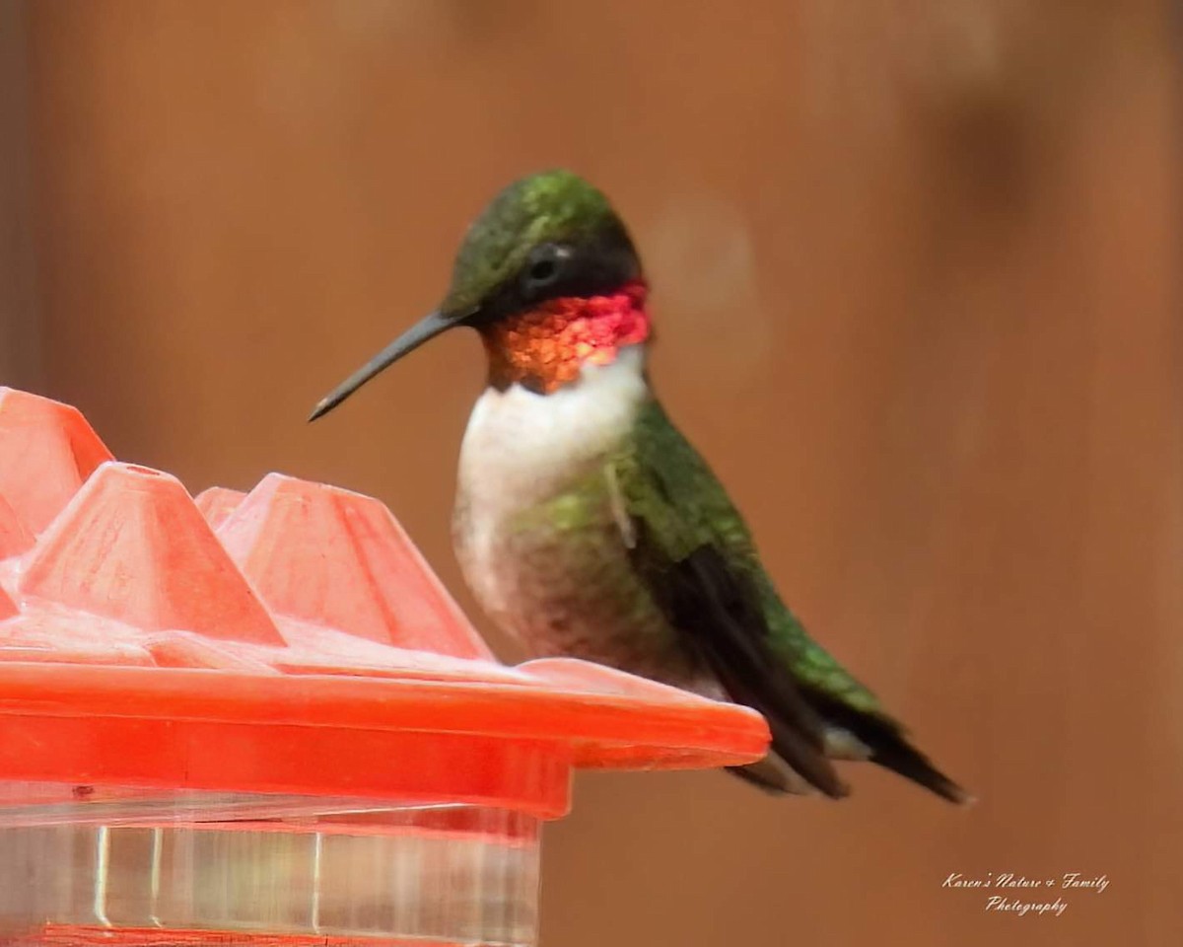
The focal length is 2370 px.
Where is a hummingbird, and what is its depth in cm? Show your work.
Pixel: (621, 497)
Endpoints: (460, 247), (829, 795)
Apparent size = sqrt((829 - 460)^2 + (795 - 247)^2) = 661 px
Real size ≈ 6.4 cm
Distance from the camera = focal length * real size / apparent size = 2370 * 6.4 / 661 = 22.9 cm
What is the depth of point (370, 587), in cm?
16.2
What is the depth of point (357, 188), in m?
0.31
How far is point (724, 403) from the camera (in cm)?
30.3
